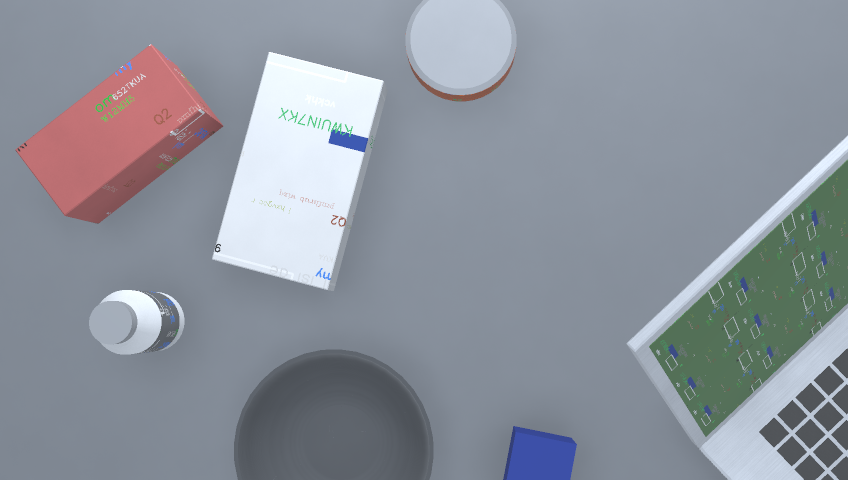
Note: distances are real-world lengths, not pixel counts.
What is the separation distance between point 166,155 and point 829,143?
51.1 centimetres

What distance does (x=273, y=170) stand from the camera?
2.798 ft

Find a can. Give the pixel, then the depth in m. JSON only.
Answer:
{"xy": [461, 47], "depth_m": 0.858}

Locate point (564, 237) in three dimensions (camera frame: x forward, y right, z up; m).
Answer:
(0.880, 0.109, 0.002)

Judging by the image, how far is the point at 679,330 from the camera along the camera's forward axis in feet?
2.291

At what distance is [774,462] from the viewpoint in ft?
2.791

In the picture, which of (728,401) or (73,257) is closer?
(728,401)

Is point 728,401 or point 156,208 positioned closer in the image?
point 728,401

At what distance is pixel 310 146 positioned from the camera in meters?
0.853

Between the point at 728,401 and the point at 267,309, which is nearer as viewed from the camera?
the point at 728,401

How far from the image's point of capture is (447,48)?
2.817 feet

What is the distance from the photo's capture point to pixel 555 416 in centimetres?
87.2

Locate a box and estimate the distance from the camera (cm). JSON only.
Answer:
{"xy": [119, 137], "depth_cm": 82.3}

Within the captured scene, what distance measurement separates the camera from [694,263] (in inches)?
34.45

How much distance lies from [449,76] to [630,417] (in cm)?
29.6

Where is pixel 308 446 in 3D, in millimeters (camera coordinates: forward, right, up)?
(874, -89, -160)

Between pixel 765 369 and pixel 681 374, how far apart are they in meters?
0.120

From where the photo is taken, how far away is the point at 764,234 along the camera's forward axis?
68.6 centimetres

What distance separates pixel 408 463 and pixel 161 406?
0.655 ft
